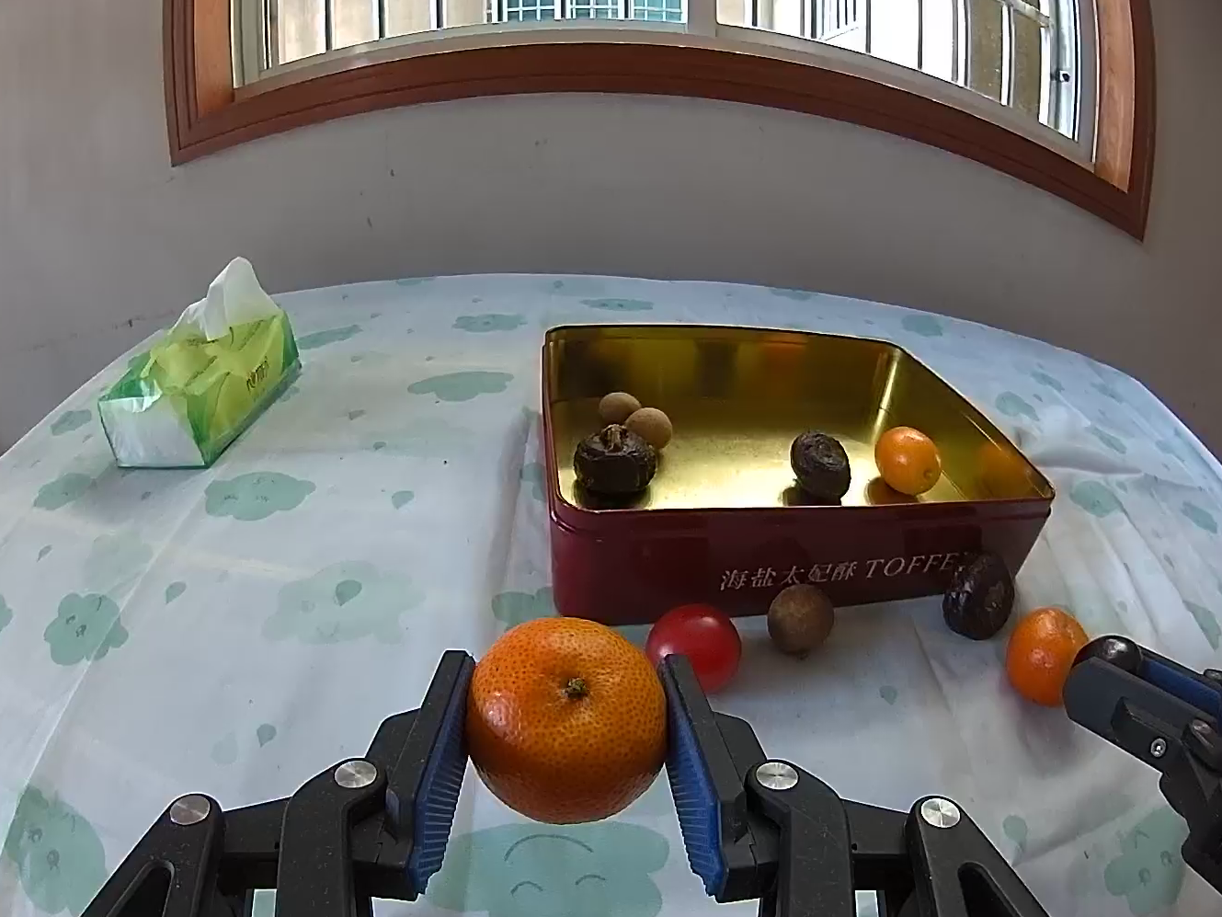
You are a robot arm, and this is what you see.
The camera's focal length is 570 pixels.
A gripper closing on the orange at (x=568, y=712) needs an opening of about 37 millimeters.
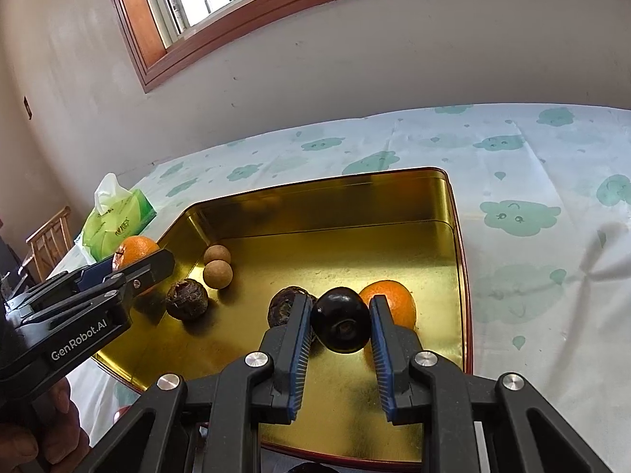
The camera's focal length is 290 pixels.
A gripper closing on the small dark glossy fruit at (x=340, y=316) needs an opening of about 23 millimeters.
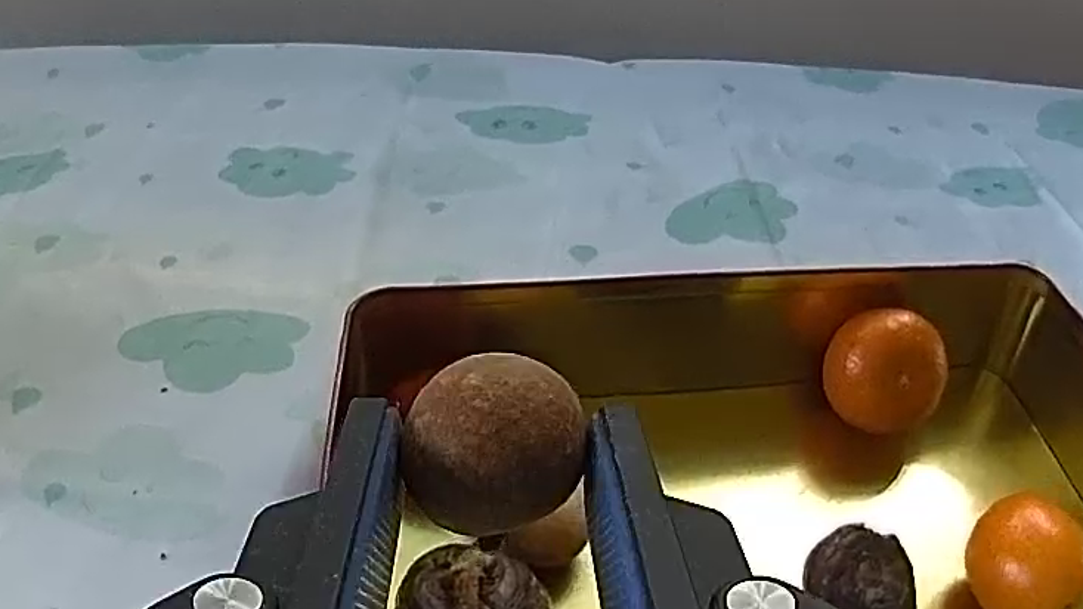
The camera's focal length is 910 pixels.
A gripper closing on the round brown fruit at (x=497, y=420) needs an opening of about 23 millimeters.
